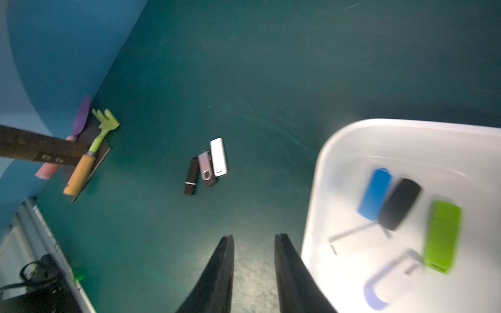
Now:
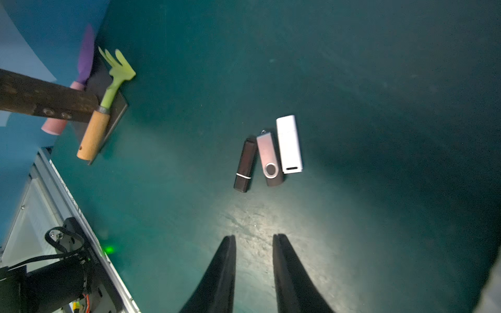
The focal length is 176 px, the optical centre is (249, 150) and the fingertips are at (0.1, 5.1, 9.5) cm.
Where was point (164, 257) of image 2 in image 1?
[130, 266]
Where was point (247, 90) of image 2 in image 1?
[193, 127]
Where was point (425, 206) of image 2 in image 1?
[293, 180]
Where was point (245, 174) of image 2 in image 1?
[192, 181]
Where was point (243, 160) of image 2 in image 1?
[190, 173]
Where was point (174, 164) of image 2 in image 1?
[142, 187]
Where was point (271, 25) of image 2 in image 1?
[208, 86]
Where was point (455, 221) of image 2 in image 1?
[307, 184]
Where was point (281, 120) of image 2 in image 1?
[213, 141]
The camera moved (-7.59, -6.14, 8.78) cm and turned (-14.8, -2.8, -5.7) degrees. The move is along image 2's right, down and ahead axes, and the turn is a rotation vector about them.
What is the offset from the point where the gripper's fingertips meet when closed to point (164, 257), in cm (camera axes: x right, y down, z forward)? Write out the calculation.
In image 1: (130, 266)
Lens distortion: small
With the camera's turn undone = (130, 266) rotated by (14.8, 2.8, 5.7) degrees = (147, 197)
Disparity in y = 197 - 257 = -60 px
Pixels from centre = 197 - 150 = 47 px
Depth = (focal length · move down - pixels from centre · move ahead) / disparity = (176 · (-6.14) - 47 · 8.78) / (-60) = (-1080.64 - 412.66) / (-60) = -1493.3 / (-60) = 24.9 cm
Right of the camera ≈ -12.0 cm
Down from the camera ≈ 14.2 cm
From the fingertips = (right, down, depth) - fingertips = (-12.0, 14.2, 24.9) - (0.1, 5.1, 9.5) = (-12.1, 9.1, 15.4) cm
Is that point where the fingertips would close? no
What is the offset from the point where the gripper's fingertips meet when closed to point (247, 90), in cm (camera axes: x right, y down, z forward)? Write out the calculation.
In image 1: (193, 127)
Lens distortion: small
With the camera's turn undone = (193, 127) rotated by (14.8, 2.8, 5.7) degrees = (204, 73)
Disparity in x = 204 - 247 = -43 px
Pixels from centre = 204 - 249 = -45 px
Depth = (focal length · move right - pixels from centre · move ahead) / disparity = (176 · (-7.59) - (-45) · 8.78) / (-43) = (-1335.84 - (-395.1)) / (-43) = -940.74 / (-43) = 21.9 cm
Right of the camera ≈ -0.3 cm
Down from the camera ≈ -7.0 cm
From the fingertips = (right, down, depth) - fingertips = (-0.3, -7.0, 21.9) - (0.1, 5.1, 9.5) = (-0.4, -12.1, 12.4) cm
Is that point where the fingertips would close? no
